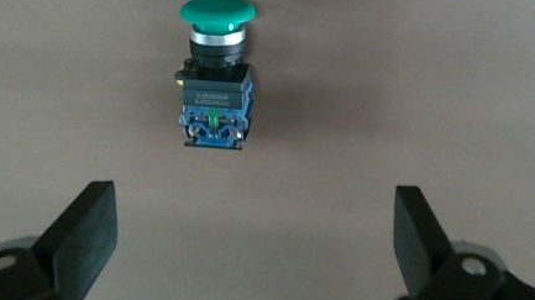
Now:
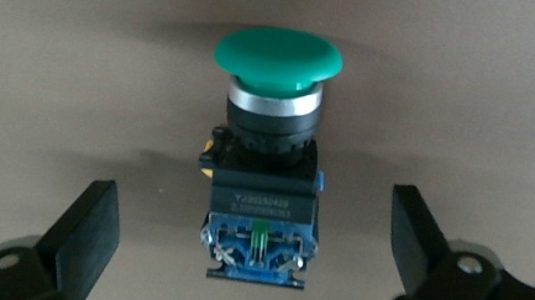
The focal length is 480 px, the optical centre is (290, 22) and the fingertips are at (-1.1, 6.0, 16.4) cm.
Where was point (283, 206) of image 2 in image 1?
[225, 99]
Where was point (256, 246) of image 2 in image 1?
[212, 125]
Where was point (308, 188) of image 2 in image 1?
[238, 87]
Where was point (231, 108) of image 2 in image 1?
[192, 44]
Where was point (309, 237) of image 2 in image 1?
[242, 117]
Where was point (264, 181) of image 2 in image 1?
[212, 85]
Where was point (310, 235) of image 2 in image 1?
[243, 116]
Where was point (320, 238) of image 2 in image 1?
[254, 121]
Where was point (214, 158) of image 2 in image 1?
[184, 74]
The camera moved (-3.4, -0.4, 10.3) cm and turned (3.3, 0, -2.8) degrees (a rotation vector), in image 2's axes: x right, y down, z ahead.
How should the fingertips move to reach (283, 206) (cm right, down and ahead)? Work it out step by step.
Same point in image 1: (225, 99)
Lens distortion: small
Without the rotation = (225, 99) rotated by (-3.3, 0, 2.8) degrees = (220, 124)
Disparity in y = 124 - 206 = -82 px
Pixels from centre = 124 - 22 = 102 px
Depth = (focal length × move down - pixels from centre × move ahead) / disparity = (480 × (-0.4) - 102 × 10.3) / (-82) = (-192 - 1050.6) / (-82) = -1242.6 / (-82) = 15.2 cm
Right of the camera = (x - centre x) × depth / focal length = (283 - 290) × 15.2 / 480 = -0.2 cm
Down from the camera = (y - centre y) × depth / focal length = (206 - 22) × 15.2 / 480 = 5.8 cm
Offset = (right, down, depth) - fingertips = (-0.2, 5.8, 15.2) - (-1.1, 6.0, 16.4) = (0.9, -0.2, -1.2) cm
Would the fingertips close on that exact spot? yes
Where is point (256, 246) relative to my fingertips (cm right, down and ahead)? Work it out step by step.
Same point in image 1: (212, 125)
Lens distortion: small
Without the rotation = (212, 125) rotated by (-3.3, 0, 2.8) degrees = (205, 150)
Disparity in y = 150 - 246 = -96 px
Pixels from centre = 150 - 22 = 128 px
Depth = (focal length × move down - pixels from centre × move ahead) / disparity = (480 × (-0.4) - 128 × 10.3) / (-96) = (-192 - 1318.4) / (-96) = -1510.4 / (-96) = 15.7 cm
Right of the camera = (x - centre x) × depth / focal length = (256 - 290) × 15.7 / 480 = -1.1 cm
Down from the camera = (y - centre y) × depth / focal length = (246 - 22) × 15.7 / 480 = 7.3 cm
Offset = (right, down, depth) - fingertips = (-1.1, 7.3, 15.7) - (-1.1, 6.0, 16.4) = (0.0, 1.3, -0.7) cm
Would the fingertips close on that exact spot? maybe
